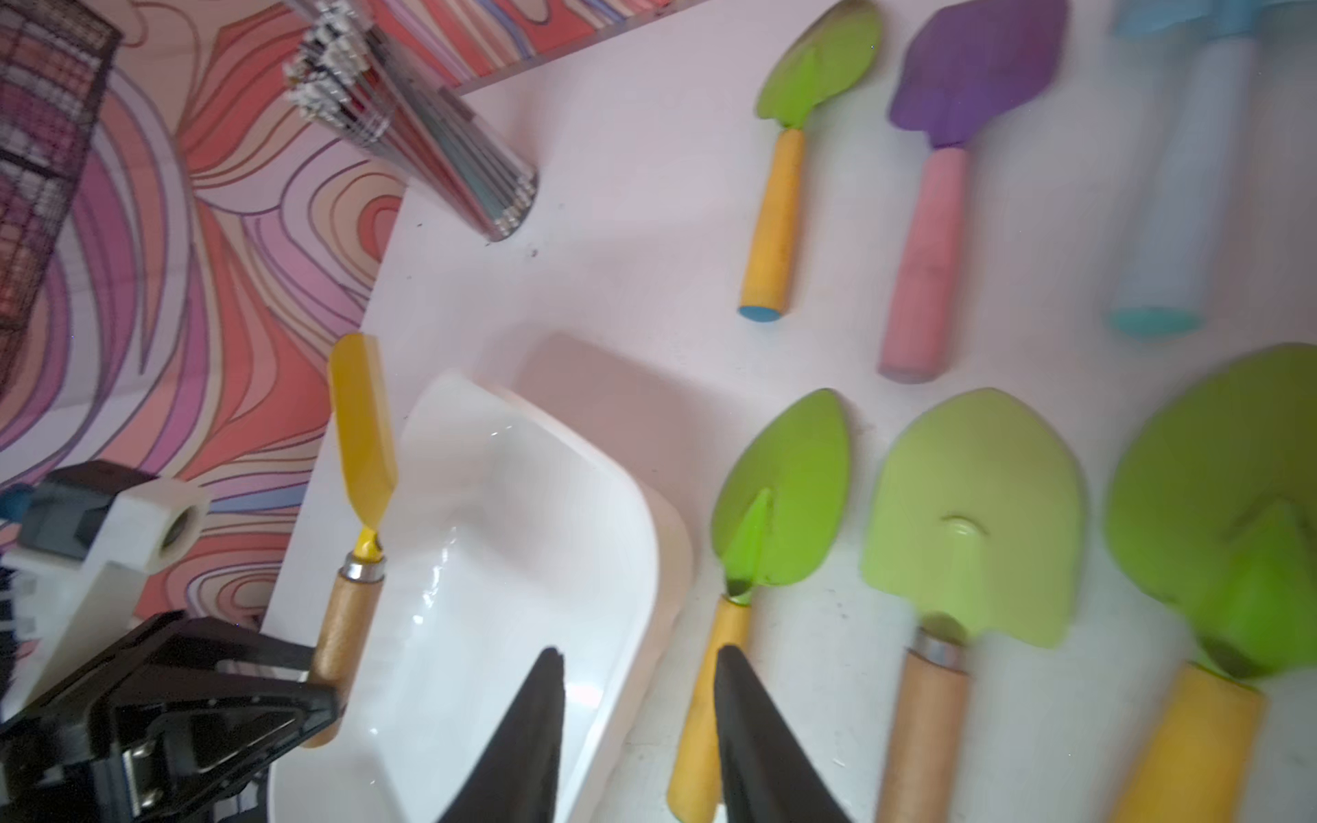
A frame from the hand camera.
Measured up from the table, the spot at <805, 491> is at 2.2 cm.
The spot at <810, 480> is 2.1 cm above the table.
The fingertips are 16.7 cm off the table.
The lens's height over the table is 25.6 cm.
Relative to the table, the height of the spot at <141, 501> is 20.8 cm.
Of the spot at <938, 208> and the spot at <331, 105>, the spot at <938, 208> is lower.
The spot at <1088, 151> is 0.0 cm above the table.
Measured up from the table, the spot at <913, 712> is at 1.9 cm.
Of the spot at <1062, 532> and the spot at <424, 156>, the spot at <1062, 532> is lower.
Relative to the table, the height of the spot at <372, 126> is 14.1 cm.
